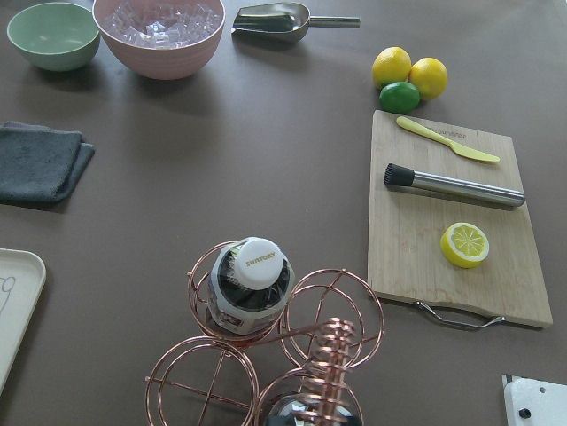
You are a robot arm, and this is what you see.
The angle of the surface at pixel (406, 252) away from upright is 88°.
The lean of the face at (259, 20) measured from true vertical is 79°.
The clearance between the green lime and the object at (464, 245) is 234 millimetres.
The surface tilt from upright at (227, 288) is 40°.
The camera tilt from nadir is 34°.
